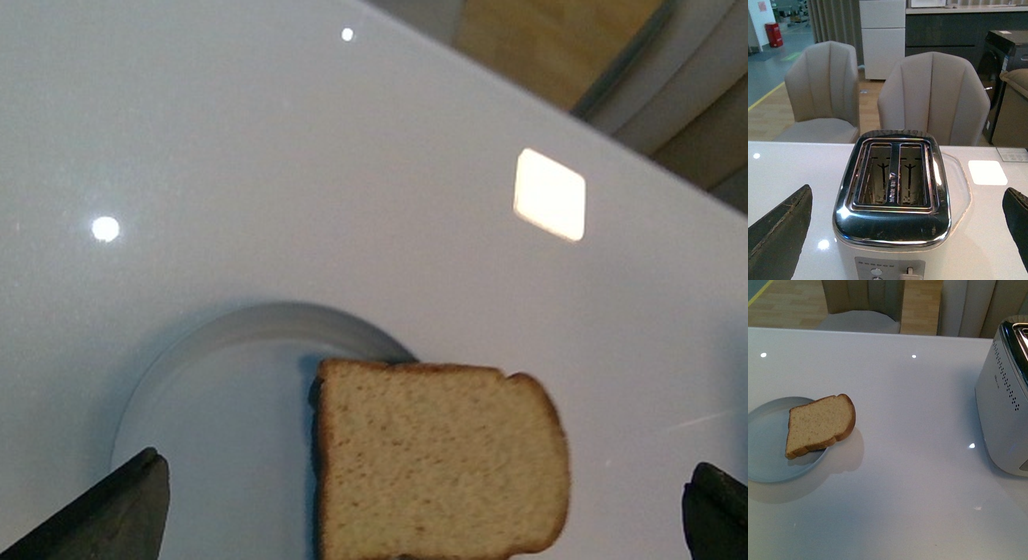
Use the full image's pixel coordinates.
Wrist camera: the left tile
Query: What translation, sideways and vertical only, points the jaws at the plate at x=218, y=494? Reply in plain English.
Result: Correction is 85 mm left and 159 mm down.
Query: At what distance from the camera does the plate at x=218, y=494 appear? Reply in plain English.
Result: About 323 mm from the camera.
